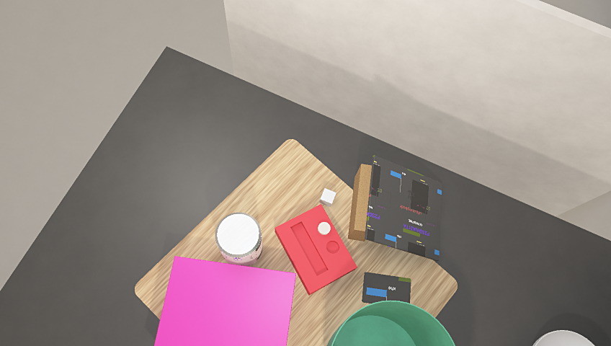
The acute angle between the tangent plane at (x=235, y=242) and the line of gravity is 90 deg.
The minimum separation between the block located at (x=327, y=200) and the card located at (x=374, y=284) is 135 millimetres.
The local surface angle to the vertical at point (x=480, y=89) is 0 deg.
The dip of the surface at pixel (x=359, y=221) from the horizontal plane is 0 deg.
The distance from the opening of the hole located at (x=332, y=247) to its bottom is 9 millimetres.
